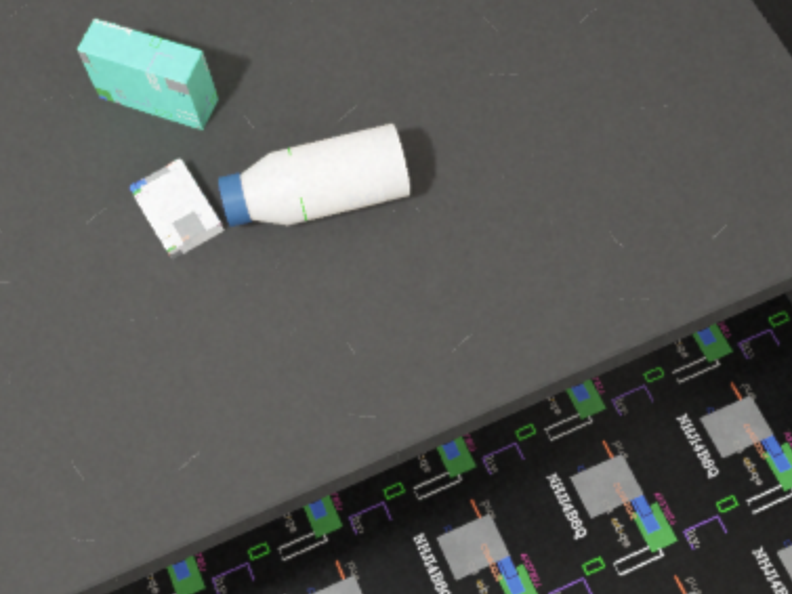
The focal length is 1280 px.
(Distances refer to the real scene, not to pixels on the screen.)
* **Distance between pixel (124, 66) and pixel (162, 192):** 3.1 in
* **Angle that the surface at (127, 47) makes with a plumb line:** 90 deg
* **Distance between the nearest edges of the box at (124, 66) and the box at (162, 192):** 1.1 in
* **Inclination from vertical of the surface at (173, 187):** 90 deg
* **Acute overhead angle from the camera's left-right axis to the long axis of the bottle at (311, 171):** 14 deg
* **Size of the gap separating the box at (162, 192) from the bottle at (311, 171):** 0.2 in
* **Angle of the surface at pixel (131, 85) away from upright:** 0 deg
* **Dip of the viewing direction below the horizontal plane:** 68 deg
